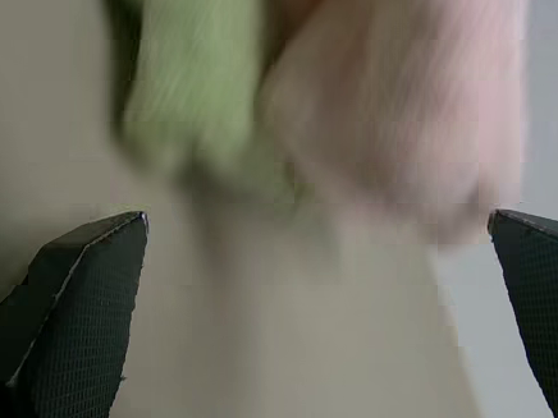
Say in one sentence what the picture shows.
A close-up, blurry view from a gripper shows green and pink fabric-like items over a beige surface.
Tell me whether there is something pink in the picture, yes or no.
Yes, there is.
How far is the folded green towel at (184, 41) away from the spot at (200, 240)? Tell me briefly.
Just about 5.4 centimetres.
Compute the depth of the folded green towel at (184, 41) in camera coordinates. Answer in a sentence.
I'd say 10.9 centimetres.
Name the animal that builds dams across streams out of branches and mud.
Beavers build dams out of branches and mud.
Which is the more faraway one, the spot at (227, 286) or the spot at (88, 124)? Answer in a sentence.
The spot at (227, 286) is further away.
Find the distance between the spot at (530, 312) and the camera. Tell me briefly.
Estimated at 8.9 centimetres.
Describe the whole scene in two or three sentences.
Two soft, blurry items that look like cloth, one light green and one pale pink, are at the top of the view above a plain beige surface. Dark, textured gripper fingers reach in from the left and right edges. A pale grey-blue area runs down the right side, beyond the edge of the beige surface.
